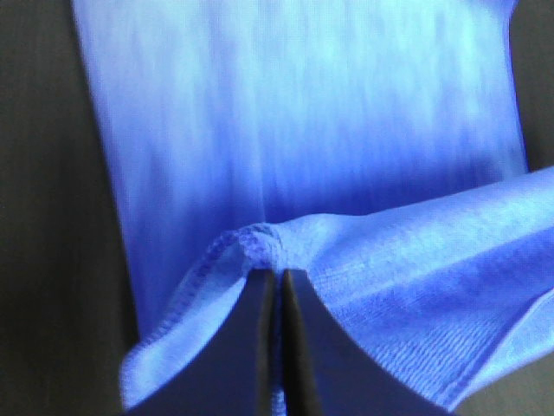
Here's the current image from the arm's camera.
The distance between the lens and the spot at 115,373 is 20 centimeters.
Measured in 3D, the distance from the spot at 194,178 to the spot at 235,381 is 16 centimeters.
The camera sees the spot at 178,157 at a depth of 21 centimeters.
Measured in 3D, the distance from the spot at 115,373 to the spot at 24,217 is 8 centimeters.
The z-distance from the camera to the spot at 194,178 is 22 centimeters.
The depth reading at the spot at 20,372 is 18 centimeters.
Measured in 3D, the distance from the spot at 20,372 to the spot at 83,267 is 5 centimeters.
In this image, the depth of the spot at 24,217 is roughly 19 centimeters.
